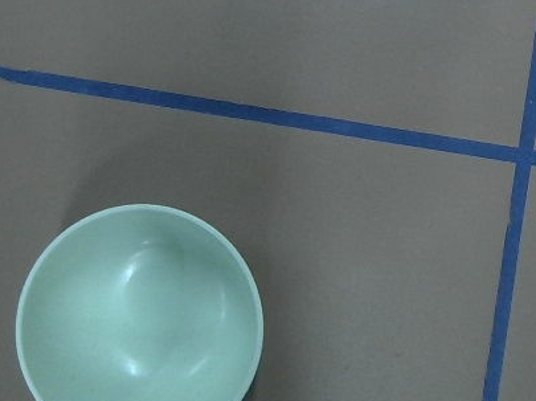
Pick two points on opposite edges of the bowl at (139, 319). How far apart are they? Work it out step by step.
True size ≈ 13.5 cm
Edges: (16, 317), (261, 317)
Apparent size = 261 - 16 = 245 px
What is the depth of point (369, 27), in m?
0.400
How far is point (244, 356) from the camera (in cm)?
34.7
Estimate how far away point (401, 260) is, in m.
0.392
